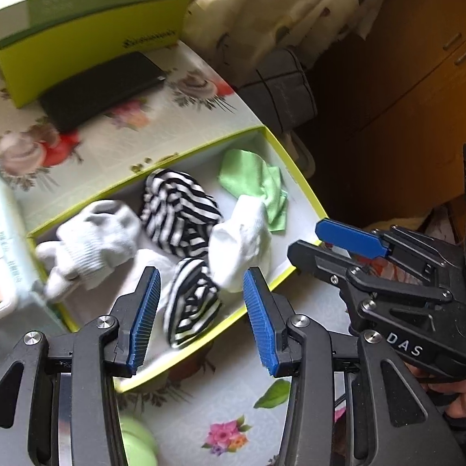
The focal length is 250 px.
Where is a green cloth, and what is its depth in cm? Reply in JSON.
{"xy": [245, 173], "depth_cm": 27.7}
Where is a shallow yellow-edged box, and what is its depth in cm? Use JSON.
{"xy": [82, 305], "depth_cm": 18.4}
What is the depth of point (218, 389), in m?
0.207
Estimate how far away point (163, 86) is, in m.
0.309
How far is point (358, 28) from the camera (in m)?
0.515
